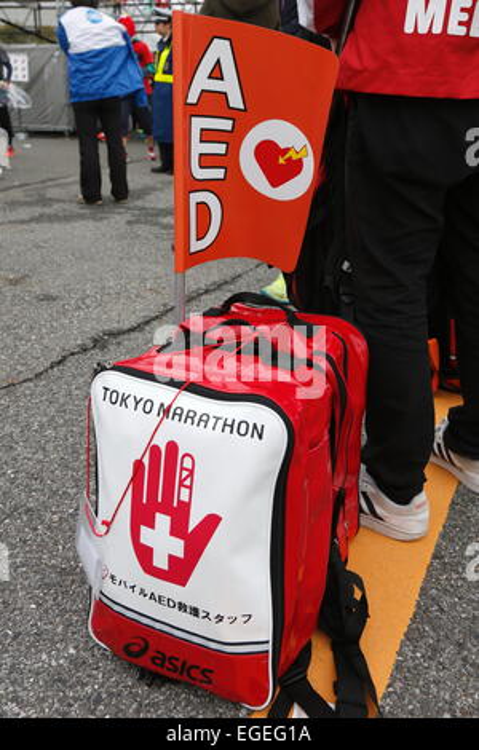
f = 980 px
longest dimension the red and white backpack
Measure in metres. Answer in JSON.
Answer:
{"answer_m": 0.60}
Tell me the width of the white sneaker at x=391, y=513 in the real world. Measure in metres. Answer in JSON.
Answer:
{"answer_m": 0.11}
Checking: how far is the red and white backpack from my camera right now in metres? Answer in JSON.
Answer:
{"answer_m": 1.39}
